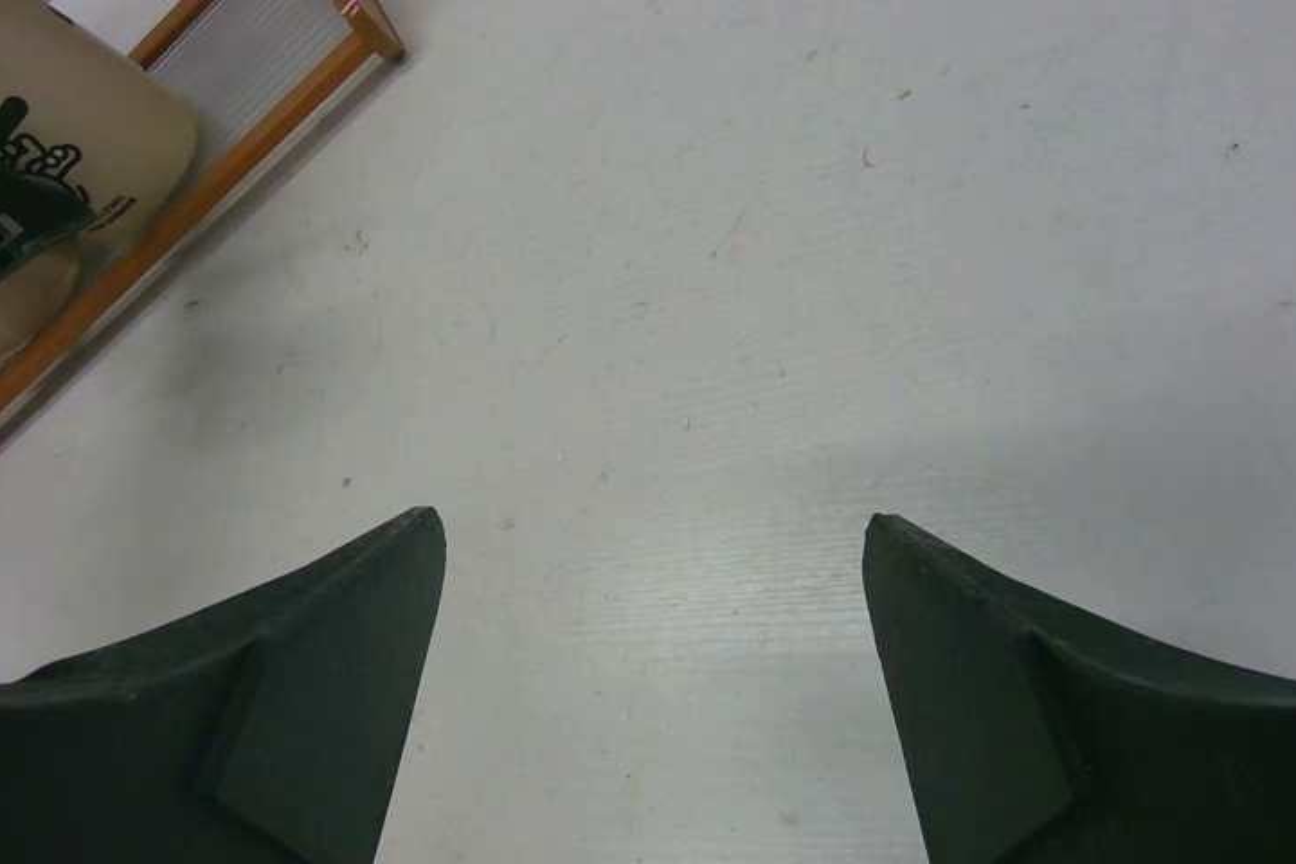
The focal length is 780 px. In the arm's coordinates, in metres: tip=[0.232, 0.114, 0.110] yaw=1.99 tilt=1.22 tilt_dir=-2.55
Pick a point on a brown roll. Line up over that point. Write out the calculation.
Brown roll: pixel (74, 108)
Where the gripper would land: (809, 589)
Error right in the image ≈ -0.346 m
Error up in the image ≈ 0.248 m
Image right, in the arm's axes = (cos(yaw), sin(yaw)) = (cos(1.99), sin(1.99)) = (-0.407, 0.913)
Image up, in the arm's axes = (-sin(yaw), cos(yaw)) = (-0.913, -0.407)
Move = error right × image right + error up × image up = -0.346 × (-0.407, 0.913) + 0.248 × (-0.913, -0.407) = (-0.086, -0.417) m
Target = tip + move = (0.232, 0.114) + (-0.086, -0.417) = (0.146, -0.303) m
Length of the move = √((-0.086)² + (-0.417)²) = 0.426 m
Lined up before the move (within 0.02 m)? 0.426 ≥ 0.02, so no
